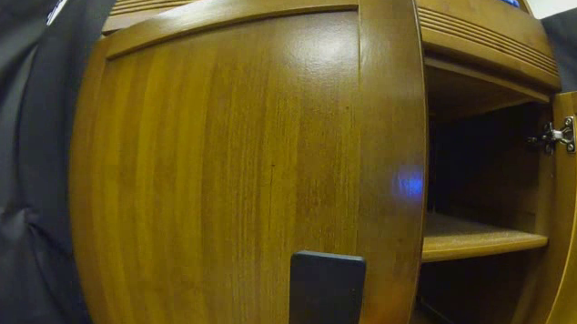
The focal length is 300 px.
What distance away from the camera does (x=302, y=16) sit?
0.475 ft

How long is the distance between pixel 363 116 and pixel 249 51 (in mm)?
75

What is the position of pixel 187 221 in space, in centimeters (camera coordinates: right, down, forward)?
(-5.1, 3.2, 13.6)

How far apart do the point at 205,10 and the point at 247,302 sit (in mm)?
188

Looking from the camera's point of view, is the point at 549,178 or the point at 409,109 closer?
the point at 409,109

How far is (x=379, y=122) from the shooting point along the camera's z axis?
4.97 inches

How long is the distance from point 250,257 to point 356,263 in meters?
0.05

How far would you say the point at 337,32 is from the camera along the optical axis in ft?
0.45

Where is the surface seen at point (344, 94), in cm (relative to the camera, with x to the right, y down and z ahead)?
(2.6, -3.7, 13.4)

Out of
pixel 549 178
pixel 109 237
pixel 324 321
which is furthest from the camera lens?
pixel 549 178

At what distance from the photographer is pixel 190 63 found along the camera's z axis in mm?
155

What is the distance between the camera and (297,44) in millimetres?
145

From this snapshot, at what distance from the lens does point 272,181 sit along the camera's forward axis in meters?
0.13

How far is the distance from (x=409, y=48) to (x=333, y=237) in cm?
10.8

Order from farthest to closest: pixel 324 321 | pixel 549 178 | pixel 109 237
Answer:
1. pixel 549 178
2. pixel 109 237
3. pixel 324 321

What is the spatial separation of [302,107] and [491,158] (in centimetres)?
38.5

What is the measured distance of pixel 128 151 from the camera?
143 millimetres

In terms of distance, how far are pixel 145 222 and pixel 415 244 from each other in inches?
5.36

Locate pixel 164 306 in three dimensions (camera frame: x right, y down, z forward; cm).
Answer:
(-7.3, 9.0, 13.6)

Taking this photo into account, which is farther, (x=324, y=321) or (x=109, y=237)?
(x=109, y=237)

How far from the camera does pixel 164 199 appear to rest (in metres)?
0.14

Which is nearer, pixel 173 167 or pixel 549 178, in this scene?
pixel 173 167

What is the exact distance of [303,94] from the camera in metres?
0.14
